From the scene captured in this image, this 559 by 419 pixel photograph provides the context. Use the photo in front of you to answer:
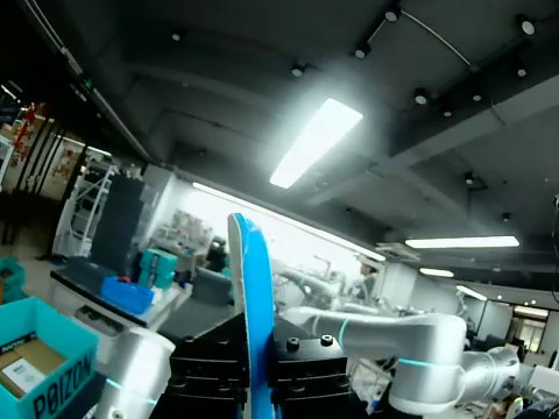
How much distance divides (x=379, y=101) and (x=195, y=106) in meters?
2.29

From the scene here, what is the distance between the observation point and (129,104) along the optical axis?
8.856ft

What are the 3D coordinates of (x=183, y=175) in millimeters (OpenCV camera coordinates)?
(-1806, -676, 4404)

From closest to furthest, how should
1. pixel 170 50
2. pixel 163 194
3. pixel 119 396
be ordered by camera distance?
pixel 119 396 → pixel 170 50 → pixel 163 194

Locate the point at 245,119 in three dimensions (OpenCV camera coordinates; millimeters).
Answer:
(-416, -1152, 2968)

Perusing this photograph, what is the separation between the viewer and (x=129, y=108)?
8.945 ft

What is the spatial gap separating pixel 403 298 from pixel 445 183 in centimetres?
326.0

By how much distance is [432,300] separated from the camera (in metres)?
4.66

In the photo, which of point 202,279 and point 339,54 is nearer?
point 339,54

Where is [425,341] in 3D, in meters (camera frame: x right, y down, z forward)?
(0.244, 0.205, 0.306)

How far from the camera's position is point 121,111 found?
2748 mm

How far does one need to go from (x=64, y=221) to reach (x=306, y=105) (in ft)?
11.84

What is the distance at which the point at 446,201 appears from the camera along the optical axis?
2717 millimetres

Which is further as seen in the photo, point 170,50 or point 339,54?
point 170,50

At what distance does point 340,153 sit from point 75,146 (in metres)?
3.98

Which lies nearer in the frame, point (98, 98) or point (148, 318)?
point (148, 318)

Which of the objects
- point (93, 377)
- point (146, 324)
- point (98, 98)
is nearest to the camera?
point (93, 377)

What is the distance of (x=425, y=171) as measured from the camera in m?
2.58

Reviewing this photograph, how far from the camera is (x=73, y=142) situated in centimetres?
279.2

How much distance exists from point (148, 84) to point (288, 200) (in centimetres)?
307.0

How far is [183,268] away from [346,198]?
297.0 cm

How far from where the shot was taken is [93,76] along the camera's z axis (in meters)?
2.02

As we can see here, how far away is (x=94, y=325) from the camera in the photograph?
1079 millimetres
